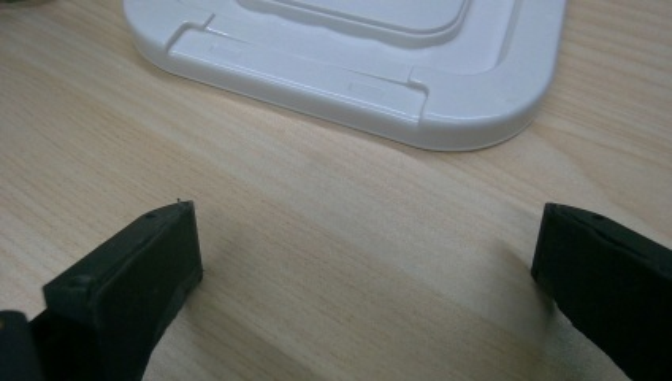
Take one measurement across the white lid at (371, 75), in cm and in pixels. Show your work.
Physical size: about 13.1 cm
Edges: (179, 75), (552, 75)
Size in pixels = 552 - 179 = 373 px
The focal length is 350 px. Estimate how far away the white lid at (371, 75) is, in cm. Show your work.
Distance = focal length * physical size / size in pixels = 350 * 13.1 / 373 = 12.3 cm
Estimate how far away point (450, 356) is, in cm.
8.7
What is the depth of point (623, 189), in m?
0.11
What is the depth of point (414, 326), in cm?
9.0
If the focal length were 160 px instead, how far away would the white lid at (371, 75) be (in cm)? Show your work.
Distance = focal length * physical size / size in pixels = 160 * 13.1 / 373 = 5.6 cm
